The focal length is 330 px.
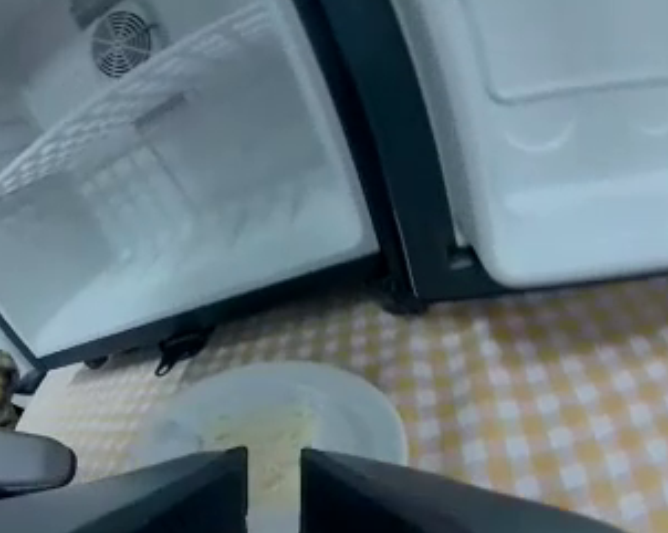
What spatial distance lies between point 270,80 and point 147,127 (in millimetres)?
165

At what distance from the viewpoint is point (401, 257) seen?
0.191 metres

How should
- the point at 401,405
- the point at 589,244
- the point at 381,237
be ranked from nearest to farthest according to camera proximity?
1. the point at 589,244
2. the point at 401,405
3. the point at 381,237

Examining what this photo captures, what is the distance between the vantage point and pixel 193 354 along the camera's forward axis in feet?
0.915

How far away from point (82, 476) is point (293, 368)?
19.2cm

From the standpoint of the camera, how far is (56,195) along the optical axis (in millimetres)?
348

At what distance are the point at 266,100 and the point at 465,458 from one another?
0.385 metres

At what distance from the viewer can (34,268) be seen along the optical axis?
290 millimetres

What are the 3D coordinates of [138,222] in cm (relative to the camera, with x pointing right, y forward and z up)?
(-27.2, 42.0, 6.6)

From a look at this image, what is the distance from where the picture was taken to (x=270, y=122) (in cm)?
37.7

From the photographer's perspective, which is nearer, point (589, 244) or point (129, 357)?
point (589, 244)

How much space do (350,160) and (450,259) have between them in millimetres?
83

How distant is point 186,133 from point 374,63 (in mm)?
320

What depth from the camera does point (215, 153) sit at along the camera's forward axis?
0.388 meters

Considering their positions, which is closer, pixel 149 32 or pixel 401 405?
pixel 401 405

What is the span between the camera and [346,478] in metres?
0.081

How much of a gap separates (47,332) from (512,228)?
0.422 meters

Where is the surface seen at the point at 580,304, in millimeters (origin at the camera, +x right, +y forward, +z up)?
(151, 185, -20)

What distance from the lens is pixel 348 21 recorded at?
12.5cm

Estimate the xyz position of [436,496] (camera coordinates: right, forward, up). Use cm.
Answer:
(2.5, 6.7, -5.2)

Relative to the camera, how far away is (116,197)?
40.1cm

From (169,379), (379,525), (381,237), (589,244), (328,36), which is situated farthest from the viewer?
(169,379)
